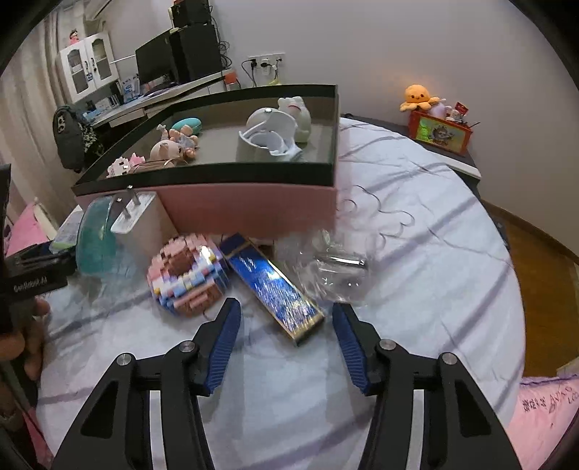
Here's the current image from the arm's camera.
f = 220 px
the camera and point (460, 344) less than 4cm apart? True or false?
false
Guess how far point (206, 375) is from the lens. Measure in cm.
6.0cm
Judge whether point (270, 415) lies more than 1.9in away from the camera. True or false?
true
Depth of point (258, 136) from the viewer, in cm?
15.1cm
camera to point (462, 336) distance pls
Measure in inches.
3.6in
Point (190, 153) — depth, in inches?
8.8in
